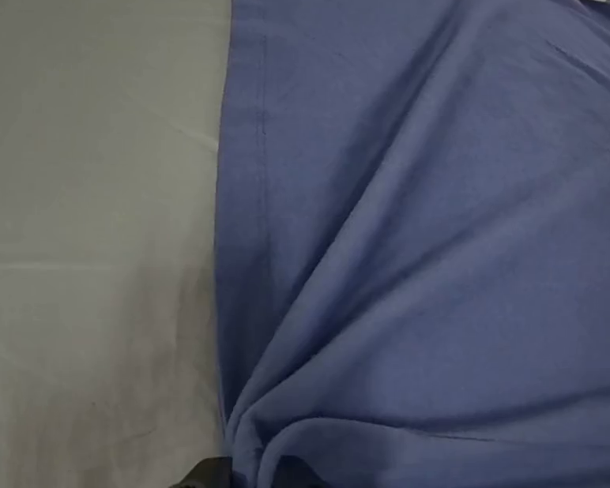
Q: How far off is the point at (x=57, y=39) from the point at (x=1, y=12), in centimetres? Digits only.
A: 7.1
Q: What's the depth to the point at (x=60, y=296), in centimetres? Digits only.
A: 13.9
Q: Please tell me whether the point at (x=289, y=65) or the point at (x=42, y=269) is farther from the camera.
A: point at (x=289, y=65)
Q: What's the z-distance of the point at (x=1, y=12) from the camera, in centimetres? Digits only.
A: 23.1
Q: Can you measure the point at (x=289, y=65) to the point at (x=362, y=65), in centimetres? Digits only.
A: 4.3
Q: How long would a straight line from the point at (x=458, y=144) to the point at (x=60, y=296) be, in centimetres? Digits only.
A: 19.8
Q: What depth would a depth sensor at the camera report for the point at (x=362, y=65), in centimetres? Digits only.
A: 24.2
